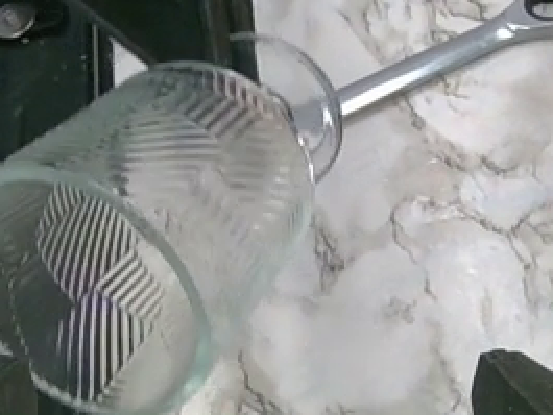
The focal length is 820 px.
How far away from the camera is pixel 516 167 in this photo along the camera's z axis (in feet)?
1.40

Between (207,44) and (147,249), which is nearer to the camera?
(147,249)

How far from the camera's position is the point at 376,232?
0.42m

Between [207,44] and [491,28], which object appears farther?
[491,28]

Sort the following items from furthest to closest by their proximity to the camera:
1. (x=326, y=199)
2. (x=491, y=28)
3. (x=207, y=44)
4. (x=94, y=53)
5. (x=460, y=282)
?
(x=94, y=53)
(x=491, y=28)
(x=326, y=199)
(x=460, y=282)
(x=207, y=44)

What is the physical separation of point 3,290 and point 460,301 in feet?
0.85

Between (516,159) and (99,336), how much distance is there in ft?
0.97

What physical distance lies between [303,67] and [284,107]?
47mm

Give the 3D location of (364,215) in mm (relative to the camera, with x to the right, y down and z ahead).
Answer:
(46, 5, 428)

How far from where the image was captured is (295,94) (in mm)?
261

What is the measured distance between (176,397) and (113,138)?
2.34 inches

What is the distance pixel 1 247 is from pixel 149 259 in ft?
0.11

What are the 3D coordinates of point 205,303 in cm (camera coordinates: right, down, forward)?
(-1.5, 2.0, 17.0)

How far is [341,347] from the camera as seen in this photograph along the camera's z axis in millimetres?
394

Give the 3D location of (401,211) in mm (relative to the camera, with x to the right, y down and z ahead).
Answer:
(65, 3, 426)

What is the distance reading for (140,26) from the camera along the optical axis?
26.3 centimetres

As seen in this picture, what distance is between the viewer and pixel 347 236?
0.42 m

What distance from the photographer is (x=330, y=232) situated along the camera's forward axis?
427 millimetres

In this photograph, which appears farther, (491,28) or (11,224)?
(491,28)

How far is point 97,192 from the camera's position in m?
0.16

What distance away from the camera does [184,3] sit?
258mm

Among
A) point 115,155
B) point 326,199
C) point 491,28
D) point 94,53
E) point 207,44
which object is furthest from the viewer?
point 94,53

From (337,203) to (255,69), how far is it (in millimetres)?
182
